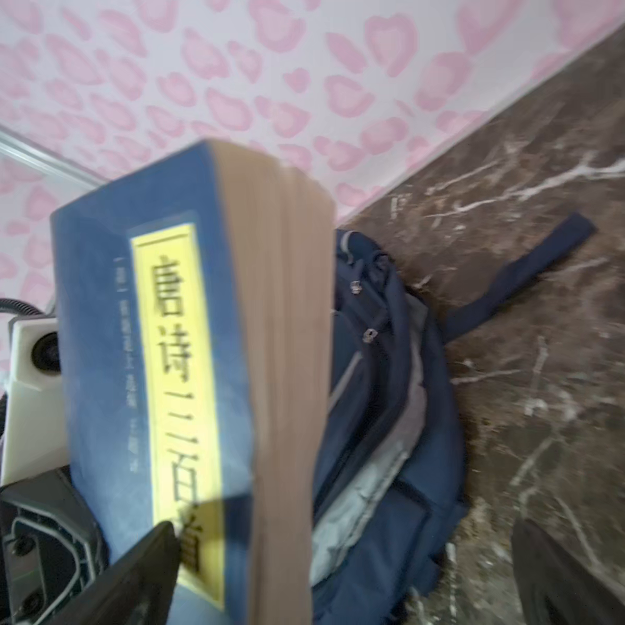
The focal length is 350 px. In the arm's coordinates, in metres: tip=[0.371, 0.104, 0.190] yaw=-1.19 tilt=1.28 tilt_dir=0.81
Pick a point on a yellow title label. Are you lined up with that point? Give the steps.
Yellow title label: at (167, 257)
Where the gripper would land if lowered vertically: (338, 513)
Error right in the image ≈ 0.006 m (measured parallel to the ground, though from here the point appears left of the landing spot)
Error up in the image ≈ 0.050 m
Image right, in the arm's axes = (cos(yaw), sin(yaw)) = (cos(-1.19), sin(-1.19)) = (0.372, -0.928)
Image up, in the arm's axes = (-sin(yaw), cos(yaw)) = (0.928, 0.372)
Move = error right · image right + error up · image up = 0.006 · (0.372, -0.928) + 0.050 · (0.928, 0.372) = (0.049, 0.013) m
Goal = tip + move = (0.371, 0.104) + (0.049, 0.013) = (0.420, 0.117) m
Length of the move = √(0.049² + 0.013²) = 0.051 m
Lined up (within 0.02 m)? 0.051 ≥ 0.02, so no
